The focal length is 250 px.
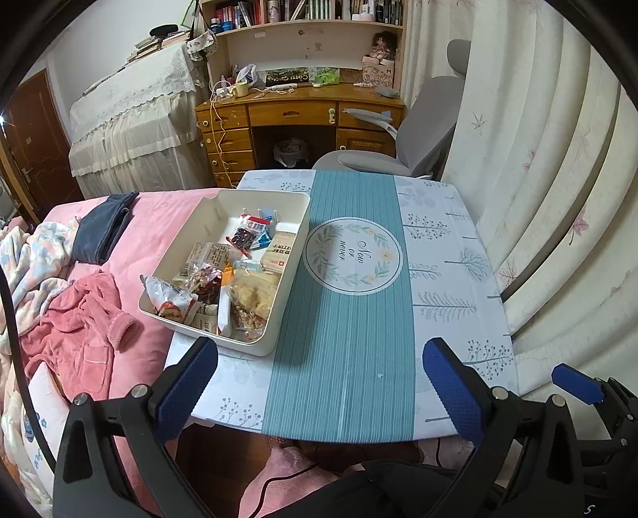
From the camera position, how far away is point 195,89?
1.085 metres

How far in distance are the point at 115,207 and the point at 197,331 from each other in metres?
0.897

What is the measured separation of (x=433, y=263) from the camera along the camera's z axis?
1.597 feet

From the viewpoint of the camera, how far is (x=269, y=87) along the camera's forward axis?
110.8cm

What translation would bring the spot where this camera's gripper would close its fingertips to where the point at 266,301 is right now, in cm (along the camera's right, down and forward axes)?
(-7.8, 1.2, 23.7)

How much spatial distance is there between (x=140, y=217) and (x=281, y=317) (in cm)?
83.3

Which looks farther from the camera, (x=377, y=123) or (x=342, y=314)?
(x=377, y=123)

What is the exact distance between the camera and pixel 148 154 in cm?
122.2

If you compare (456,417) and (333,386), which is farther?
(333,386)

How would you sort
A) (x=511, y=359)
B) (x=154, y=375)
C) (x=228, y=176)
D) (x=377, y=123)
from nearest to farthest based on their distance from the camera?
(x=511, y=359)
(x=154, y=375)
(x=377, y=123)
(x=228, y=176)

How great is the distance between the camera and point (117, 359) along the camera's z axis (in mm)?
475

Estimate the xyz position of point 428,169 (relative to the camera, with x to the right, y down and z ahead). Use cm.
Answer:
(39.7, -36.8, 77.6)

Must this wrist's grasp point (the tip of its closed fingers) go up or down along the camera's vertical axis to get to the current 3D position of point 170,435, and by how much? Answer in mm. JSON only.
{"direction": "down", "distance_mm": 25}

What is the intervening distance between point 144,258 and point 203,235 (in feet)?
1.211

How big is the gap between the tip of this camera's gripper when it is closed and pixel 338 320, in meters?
0.295

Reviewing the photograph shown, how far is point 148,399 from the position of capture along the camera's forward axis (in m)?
0.063

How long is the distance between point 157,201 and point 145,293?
2.352ft

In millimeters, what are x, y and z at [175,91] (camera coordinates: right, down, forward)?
(-874, -1103, 1015)

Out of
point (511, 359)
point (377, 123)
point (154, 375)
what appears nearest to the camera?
point (511, 359)

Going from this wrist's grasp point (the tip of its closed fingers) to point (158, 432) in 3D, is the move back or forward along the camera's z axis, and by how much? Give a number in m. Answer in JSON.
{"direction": "back", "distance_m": 0.074}

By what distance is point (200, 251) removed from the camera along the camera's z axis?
438mm

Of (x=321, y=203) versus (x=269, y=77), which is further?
(x=269, y=77)

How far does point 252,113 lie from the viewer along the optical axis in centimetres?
113.0

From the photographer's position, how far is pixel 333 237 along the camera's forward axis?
0.529 meters

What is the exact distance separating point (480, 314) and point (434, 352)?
1.376ft

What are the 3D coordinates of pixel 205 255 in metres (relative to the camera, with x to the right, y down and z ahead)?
(-0.214, -0.029, 0.433)

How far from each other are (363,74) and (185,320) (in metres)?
1.654
